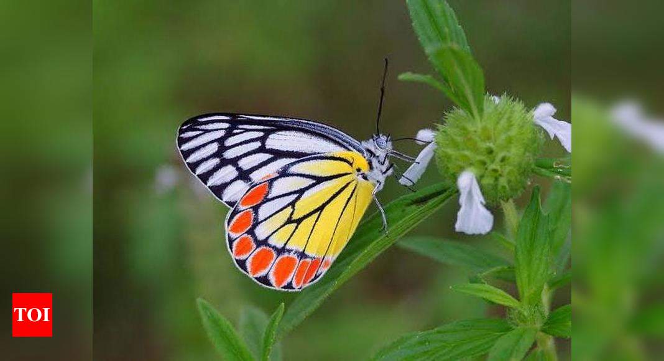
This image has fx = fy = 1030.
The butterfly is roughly 2 inches across.
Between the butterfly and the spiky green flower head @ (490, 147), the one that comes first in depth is the spiky green flower head.
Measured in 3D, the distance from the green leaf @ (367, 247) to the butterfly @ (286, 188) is 2 inches.
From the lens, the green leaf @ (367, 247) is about 8 inches away.
